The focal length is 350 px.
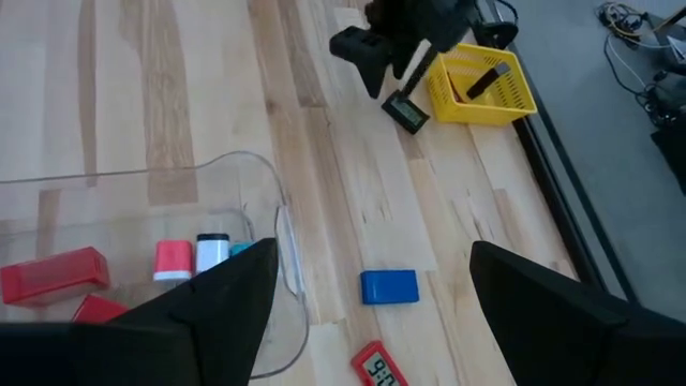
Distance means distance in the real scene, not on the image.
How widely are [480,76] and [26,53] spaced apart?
598 millimetres

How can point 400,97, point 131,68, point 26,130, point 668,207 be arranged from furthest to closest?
point 668,207 > point 400,97 > point 131,68 > point 26,130

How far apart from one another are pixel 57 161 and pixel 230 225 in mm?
175

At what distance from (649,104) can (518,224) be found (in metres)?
3.25

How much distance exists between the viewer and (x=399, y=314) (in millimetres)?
389

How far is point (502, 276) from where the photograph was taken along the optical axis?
0.09m

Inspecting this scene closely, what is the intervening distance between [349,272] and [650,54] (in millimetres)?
4055

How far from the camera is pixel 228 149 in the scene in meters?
0.40

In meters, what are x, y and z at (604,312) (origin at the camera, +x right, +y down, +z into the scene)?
(0.047, 0.021, 0.062)

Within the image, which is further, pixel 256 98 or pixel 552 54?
pixel 552 54

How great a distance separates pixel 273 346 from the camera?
335 mm

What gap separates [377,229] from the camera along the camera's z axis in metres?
0.42

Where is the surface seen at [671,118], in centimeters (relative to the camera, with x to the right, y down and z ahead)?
(258.2, -60.1, 269.7)

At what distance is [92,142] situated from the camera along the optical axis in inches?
13.79

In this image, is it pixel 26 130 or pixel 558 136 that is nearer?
pixel 26 130

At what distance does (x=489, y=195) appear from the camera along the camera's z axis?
0.50 m

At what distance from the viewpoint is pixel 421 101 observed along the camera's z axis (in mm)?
525
